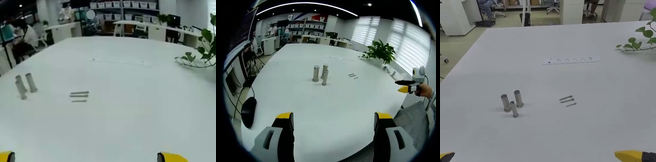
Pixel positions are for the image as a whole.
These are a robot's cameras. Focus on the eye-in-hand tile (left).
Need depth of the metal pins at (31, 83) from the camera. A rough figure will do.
0.35 m

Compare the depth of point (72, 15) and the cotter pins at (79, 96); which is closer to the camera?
the cotter pins at (79, 96)

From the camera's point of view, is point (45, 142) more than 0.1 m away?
yes

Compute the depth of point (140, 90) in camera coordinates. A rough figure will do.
0.37 m

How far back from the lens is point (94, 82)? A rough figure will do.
0.41 m

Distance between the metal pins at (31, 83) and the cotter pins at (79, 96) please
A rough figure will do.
0.17 m

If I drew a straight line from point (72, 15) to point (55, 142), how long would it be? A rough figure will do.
4.73 m

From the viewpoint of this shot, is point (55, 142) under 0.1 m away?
no

